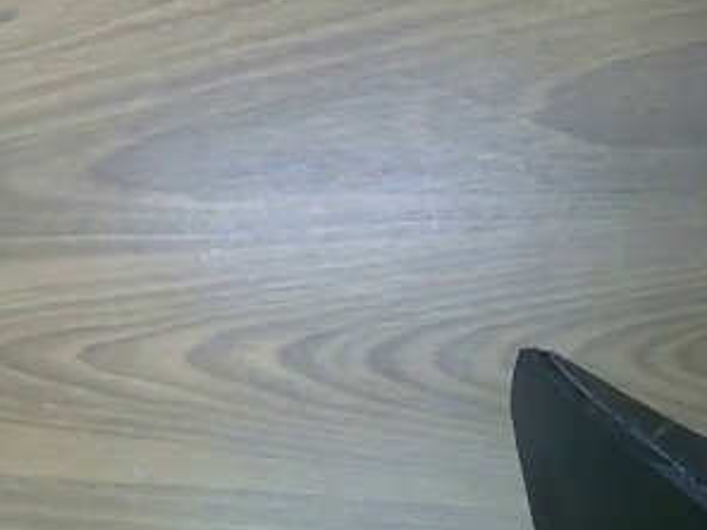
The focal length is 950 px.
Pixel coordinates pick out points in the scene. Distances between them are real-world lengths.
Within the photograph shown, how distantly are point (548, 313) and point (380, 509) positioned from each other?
77mm

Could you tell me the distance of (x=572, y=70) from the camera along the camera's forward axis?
0.26 meters

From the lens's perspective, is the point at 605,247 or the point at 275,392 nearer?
the point at 605,247

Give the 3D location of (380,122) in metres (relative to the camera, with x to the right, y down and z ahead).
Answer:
(0.008, -0.043, 0.285)

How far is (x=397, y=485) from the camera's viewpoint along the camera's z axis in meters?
0.28

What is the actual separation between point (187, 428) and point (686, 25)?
0.19m

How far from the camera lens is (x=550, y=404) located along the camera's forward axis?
135 millimetres

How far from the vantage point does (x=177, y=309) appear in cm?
31.3

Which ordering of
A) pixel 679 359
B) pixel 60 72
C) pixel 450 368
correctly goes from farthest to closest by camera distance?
pixel 60 72, pixel 450 368, pixel 679 359

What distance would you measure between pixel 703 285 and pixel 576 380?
0.14m

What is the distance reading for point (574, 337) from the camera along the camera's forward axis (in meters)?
0.26

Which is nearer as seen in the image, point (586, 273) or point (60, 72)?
point (586, 273)

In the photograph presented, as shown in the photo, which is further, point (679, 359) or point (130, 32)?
point (130, 32)

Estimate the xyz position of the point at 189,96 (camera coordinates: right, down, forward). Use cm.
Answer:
(-5.5, -5.6, 31.2)

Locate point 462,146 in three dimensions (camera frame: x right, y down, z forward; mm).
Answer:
(31, -34, 275)

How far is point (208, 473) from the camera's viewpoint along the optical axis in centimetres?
30.8

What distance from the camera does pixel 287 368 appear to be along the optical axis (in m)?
0.30

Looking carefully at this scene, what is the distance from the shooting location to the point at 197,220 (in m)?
0.31

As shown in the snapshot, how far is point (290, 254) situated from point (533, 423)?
16.3 cm

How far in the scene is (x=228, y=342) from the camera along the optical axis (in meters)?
0.30

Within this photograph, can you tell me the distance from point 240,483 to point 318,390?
0.04 meters

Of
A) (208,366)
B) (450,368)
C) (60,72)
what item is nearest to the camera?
(450,368)

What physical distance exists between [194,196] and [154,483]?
0.10 m
